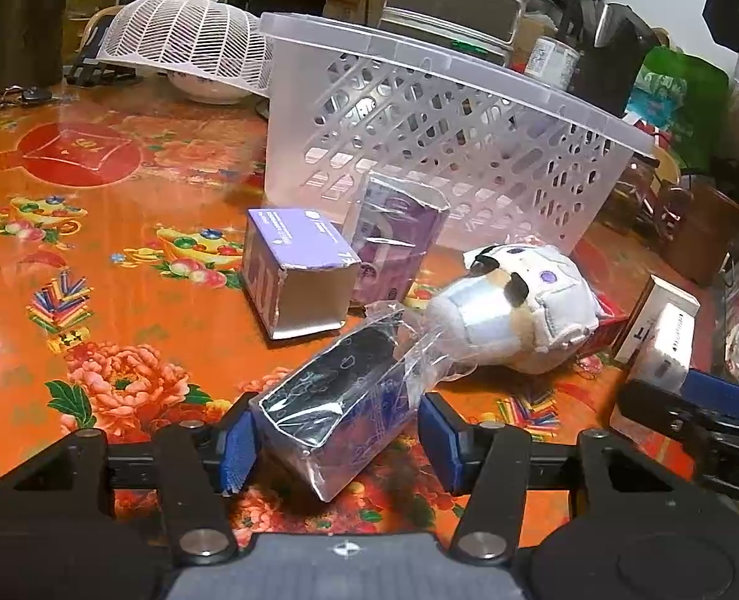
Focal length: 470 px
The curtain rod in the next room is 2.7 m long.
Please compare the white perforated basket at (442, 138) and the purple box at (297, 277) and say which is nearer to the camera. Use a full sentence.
In this photo, of the white perforated basket at (442, 138) and the purple box at (297, 277), the one closer to the camera is the purple box.
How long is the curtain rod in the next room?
2.7 m
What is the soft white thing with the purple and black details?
A plush toy
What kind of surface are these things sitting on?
A table with an orange floral covering
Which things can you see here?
There are several small boxes, a plastic-wrapped package, a white plush toy and plastic baskets on a floral table.
